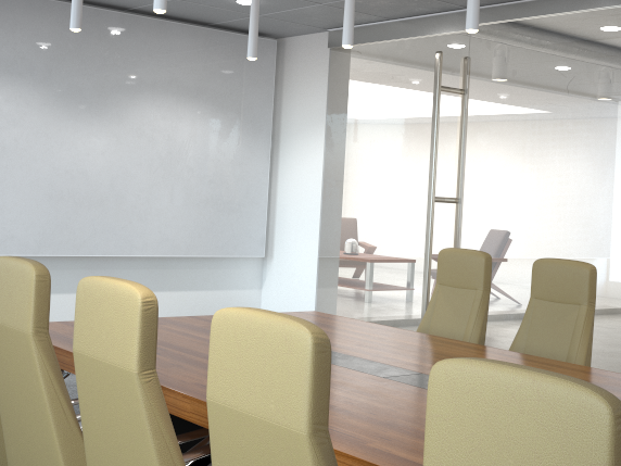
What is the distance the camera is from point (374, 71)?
32.1ft

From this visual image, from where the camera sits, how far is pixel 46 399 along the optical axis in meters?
3.54

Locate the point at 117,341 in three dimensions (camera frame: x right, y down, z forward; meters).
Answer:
(-0.60, 0.34, 3.00)

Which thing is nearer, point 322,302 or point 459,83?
point 459,83

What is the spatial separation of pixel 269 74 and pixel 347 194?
5.95 feet

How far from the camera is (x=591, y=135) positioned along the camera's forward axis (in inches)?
307

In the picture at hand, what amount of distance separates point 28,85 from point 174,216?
2.07 metres

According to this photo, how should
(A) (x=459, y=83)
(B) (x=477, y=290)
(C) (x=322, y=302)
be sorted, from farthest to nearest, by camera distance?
(C) (x=322, y=302)
(A) (x=459, y=83)
(B) (x=477, y=290)

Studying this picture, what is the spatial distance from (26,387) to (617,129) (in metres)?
5.45

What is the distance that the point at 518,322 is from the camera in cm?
833

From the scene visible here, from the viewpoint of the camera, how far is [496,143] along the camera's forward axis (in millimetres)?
8539

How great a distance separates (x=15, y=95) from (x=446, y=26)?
13.5 feet

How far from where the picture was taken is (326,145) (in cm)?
1033

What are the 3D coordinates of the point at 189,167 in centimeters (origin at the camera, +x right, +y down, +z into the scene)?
(-129, -70, 1024)

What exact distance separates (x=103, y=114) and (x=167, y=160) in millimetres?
872

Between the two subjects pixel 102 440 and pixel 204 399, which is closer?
pixel 102 440

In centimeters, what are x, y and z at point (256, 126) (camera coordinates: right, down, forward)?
(-60, -120, 1076)

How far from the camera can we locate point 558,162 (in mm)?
8029

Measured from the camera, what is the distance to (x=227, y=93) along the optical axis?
412 inches

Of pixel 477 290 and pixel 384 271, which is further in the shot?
pixel 384 271

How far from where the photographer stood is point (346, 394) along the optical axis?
13.2 ft

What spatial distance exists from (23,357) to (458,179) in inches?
231

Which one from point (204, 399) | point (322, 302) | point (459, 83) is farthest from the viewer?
point (322, 302)
